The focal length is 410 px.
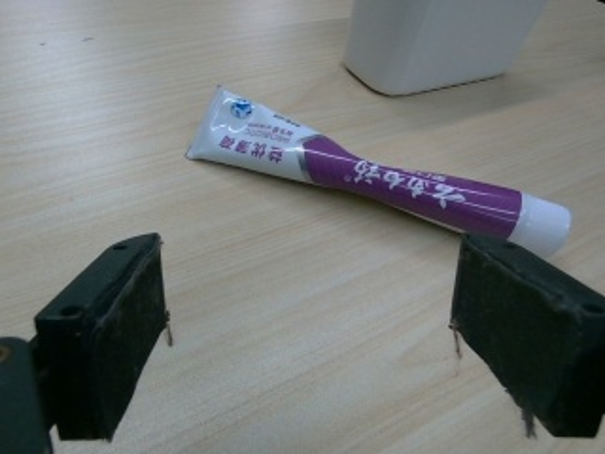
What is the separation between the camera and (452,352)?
0.170 metres

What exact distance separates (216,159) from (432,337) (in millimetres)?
141

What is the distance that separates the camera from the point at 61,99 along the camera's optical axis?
26.2 centimetres

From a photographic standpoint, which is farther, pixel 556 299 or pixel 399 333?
pixel 399 333

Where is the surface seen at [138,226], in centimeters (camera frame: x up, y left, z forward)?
(0.0, 7.9, 19.4)

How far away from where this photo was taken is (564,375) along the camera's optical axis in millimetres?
70

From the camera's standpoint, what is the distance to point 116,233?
189 millimetres

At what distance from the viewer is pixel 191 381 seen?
0.146m

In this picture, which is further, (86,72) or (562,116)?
(562,116)

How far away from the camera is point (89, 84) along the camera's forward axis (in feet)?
0.920

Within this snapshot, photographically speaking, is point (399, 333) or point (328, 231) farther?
point (328, 231)

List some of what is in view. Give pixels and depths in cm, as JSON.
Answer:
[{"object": "tube", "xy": [379, 180], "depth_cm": 20.5}]

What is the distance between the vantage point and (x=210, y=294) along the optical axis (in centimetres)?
17.3

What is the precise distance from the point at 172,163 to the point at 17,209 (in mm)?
80

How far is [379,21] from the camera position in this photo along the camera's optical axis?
0.905 ft

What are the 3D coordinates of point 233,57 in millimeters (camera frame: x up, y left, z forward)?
(139, 57, 333)

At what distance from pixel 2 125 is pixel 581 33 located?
57.8cm

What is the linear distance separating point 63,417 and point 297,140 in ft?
0.571
